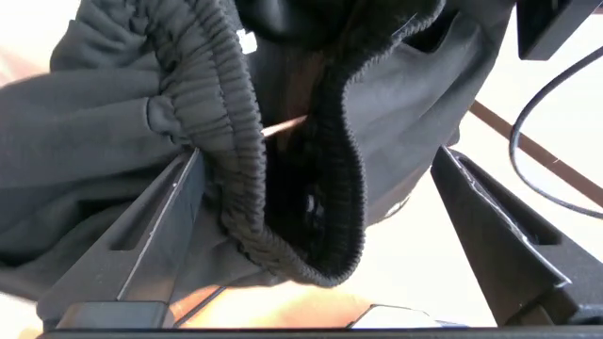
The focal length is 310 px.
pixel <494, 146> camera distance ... 1414 millimetres
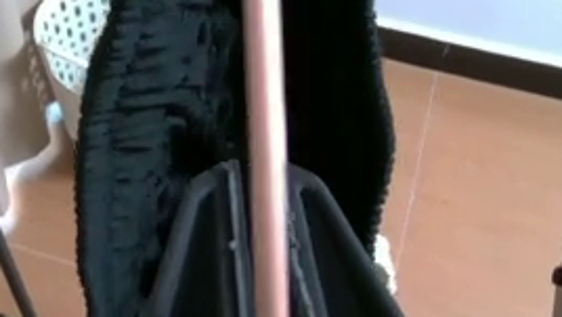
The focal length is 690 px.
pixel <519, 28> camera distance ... 1676 millimetres
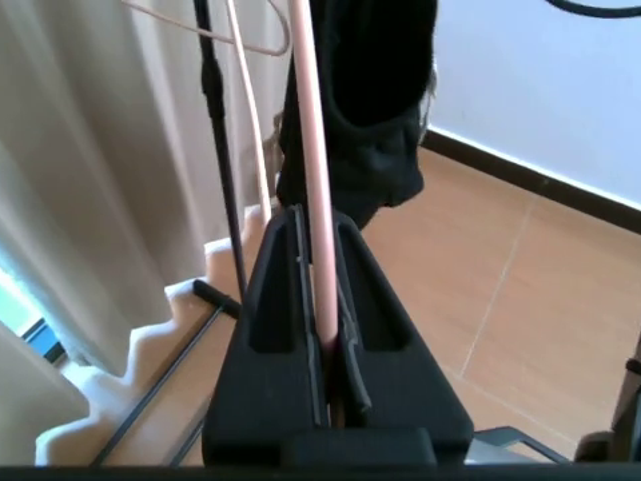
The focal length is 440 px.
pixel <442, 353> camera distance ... 1281 millimetres
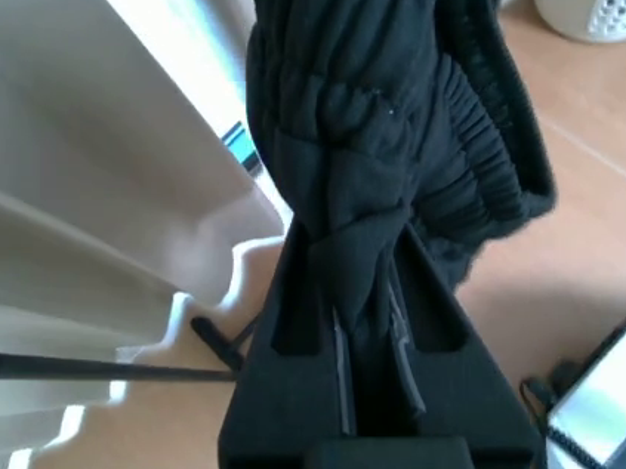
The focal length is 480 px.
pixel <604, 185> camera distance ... 1109 millimetres
